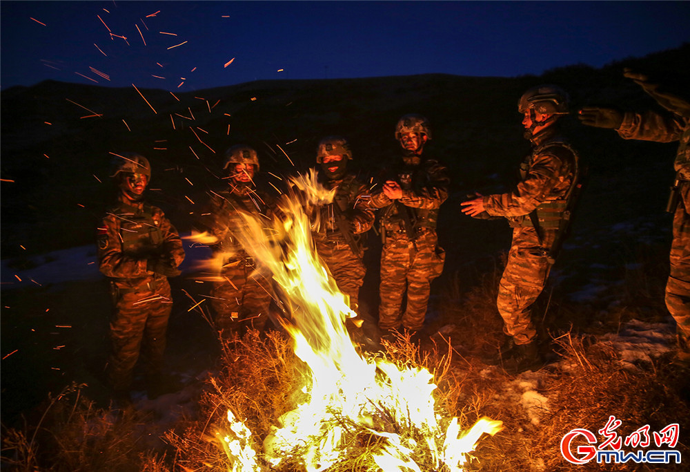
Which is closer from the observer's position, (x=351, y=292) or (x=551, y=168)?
(x=551, y=168)

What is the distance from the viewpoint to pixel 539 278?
4.36m

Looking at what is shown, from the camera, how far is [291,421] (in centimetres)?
388

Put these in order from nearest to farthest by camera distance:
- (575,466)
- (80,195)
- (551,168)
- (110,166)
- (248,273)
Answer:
(575,466) → (551,168) → (110,166) → (248,273) → (80,195)

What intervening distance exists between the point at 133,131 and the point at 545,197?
109 ft

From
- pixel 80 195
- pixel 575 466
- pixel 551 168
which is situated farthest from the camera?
pixel 80 195

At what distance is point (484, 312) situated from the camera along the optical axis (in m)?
6.21

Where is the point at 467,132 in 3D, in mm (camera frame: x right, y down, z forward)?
(7521, -6356, 22547)

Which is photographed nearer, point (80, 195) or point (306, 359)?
point (306, 359)

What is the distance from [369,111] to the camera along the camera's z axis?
30.1 m

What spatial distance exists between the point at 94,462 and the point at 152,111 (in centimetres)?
4242

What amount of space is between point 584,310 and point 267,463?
518 centimetres

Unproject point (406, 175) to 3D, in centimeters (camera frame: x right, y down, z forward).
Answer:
(92, -91, 547)

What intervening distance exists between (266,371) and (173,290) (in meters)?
5.17

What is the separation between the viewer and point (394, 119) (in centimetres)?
2712

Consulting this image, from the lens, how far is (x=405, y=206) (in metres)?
5.62

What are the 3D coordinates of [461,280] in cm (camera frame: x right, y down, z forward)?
(257, 99, 808)

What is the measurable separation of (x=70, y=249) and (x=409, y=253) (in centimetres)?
1325

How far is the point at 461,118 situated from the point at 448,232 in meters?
16.6

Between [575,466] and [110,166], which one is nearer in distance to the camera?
[575,466]

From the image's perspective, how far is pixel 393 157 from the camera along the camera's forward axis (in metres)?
20.1

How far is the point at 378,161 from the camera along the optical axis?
20.1 m

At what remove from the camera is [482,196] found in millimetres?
4648
